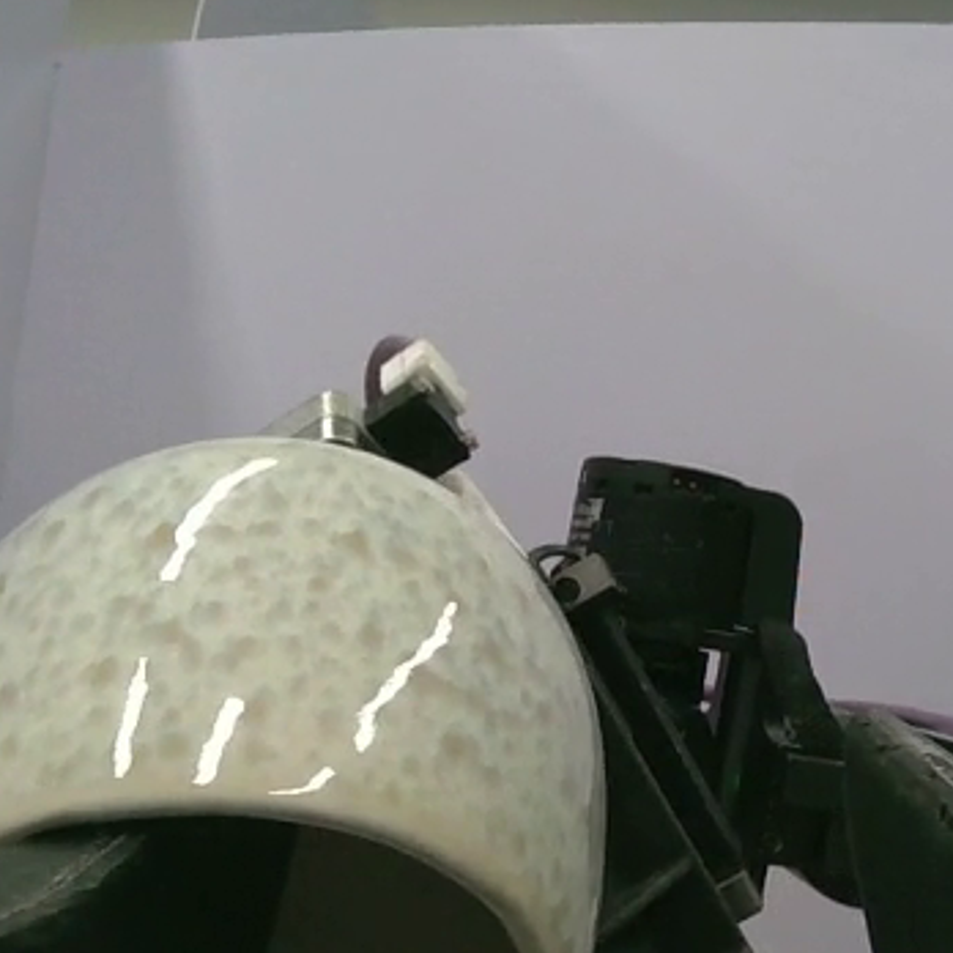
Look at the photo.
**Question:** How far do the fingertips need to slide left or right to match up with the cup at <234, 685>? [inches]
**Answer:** Left 1.3 in.

